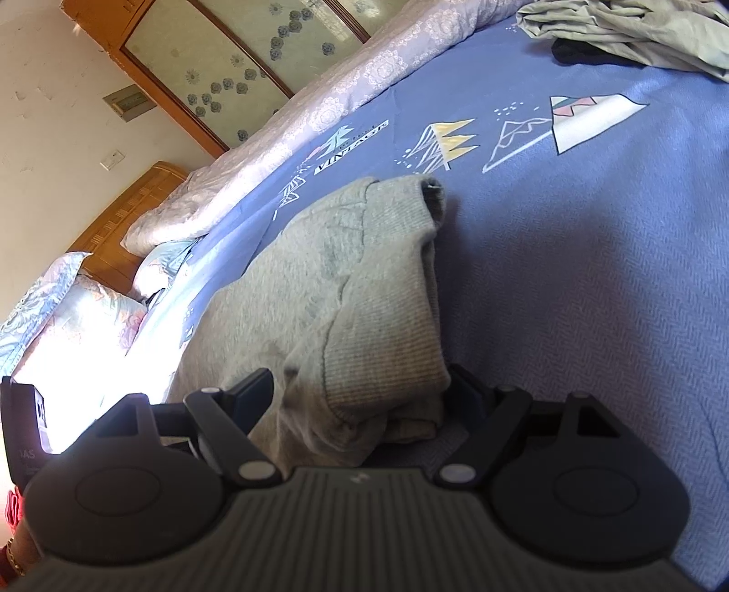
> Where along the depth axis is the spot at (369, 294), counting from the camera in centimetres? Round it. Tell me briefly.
Somewhere near 13 centimeters.
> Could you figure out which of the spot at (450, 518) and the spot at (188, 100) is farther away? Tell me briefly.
the spot at (188, 100)
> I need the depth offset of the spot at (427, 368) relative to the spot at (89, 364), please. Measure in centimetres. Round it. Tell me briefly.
Something like -66 centimeters.
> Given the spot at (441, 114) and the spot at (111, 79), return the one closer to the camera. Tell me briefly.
The spot at (441, 114) is closest.
